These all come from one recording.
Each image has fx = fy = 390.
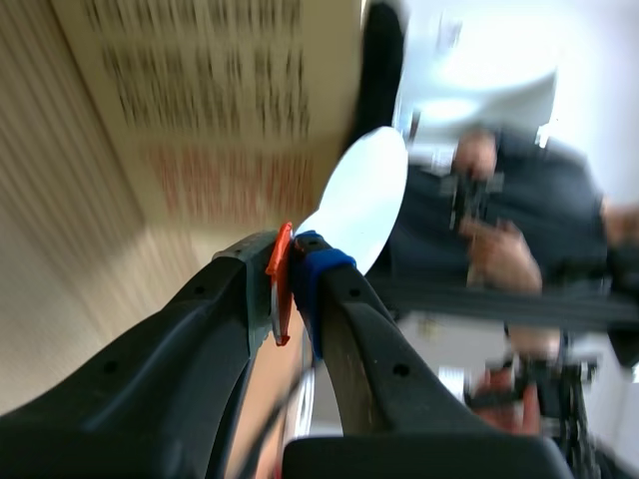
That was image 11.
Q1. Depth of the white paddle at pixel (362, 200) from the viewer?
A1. Somewhere near 14.9 centimetres.

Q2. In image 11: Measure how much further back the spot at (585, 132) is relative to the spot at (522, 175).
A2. I'd say 151.3 centimetres.

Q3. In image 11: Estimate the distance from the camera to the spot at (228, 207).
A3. Roughly 17.2 centimetres from the viewpoint.

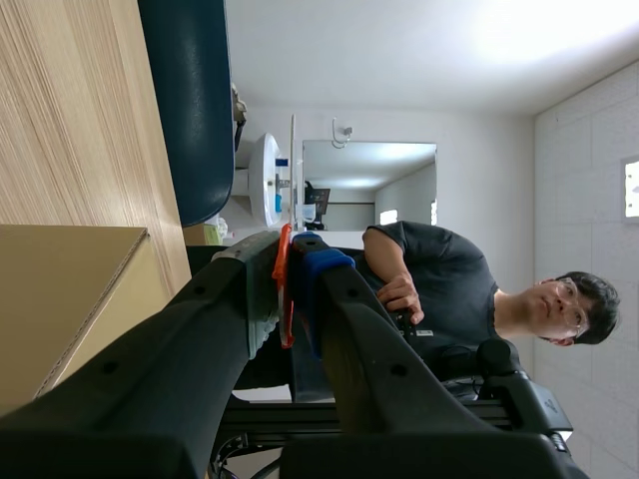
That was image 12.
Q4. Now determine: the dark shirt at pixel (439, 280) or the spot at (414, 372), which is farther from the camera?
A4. I'd go with the dark shirt at pixel (439, 280).

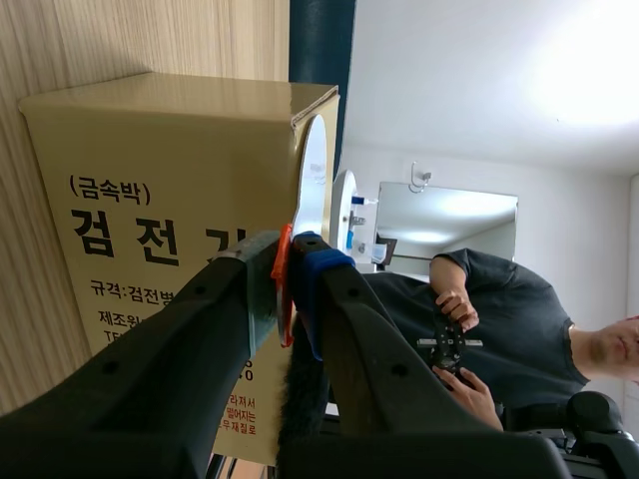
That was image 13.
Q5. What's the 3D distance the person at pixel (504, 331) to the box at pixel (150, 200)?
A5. Around 105.1 centimetres.

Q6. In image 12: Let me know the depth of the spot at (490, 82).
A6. Depth: 239.2 centimetres.

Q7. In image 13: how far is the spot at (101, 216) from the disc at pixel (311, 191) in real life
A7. ~8.3 centimetres

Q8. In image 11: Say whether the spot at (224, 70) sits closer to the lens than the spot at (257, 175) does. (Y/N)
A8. Y

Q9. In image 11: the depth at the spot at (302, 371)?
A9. The depth is 64.6 centimetres.

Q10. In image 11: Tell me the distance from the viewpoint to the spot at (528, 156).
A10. About 100.6 centimetres from the camera.

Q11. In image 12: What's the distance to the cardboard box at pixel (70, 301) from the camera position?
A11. Depth: 14.9 centimetres.

